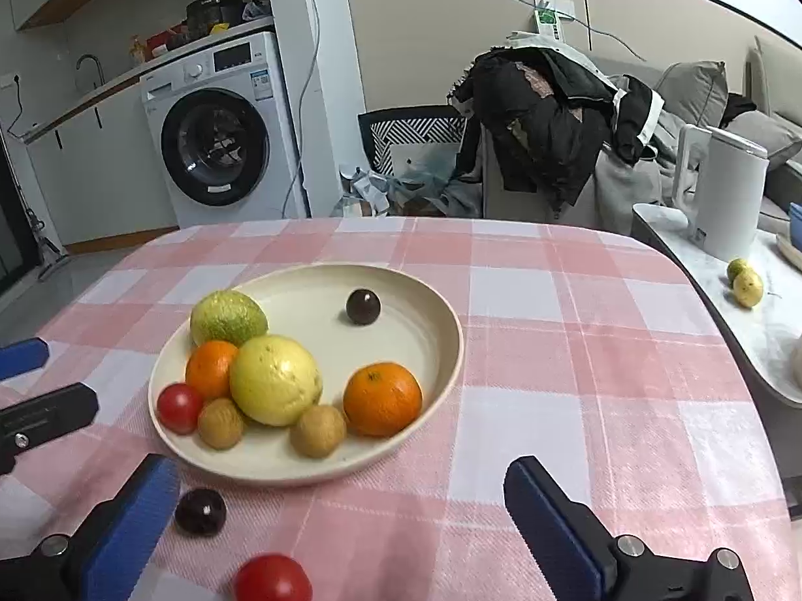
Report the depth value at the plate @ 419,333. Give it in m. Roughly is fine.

0.30m

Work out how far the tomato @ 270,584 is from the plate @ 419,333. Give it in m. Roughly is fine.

0.21m

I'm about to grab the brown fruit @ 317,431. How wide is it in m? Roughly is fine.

0.03m

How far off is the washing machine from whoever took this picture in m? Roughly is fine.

1.34m

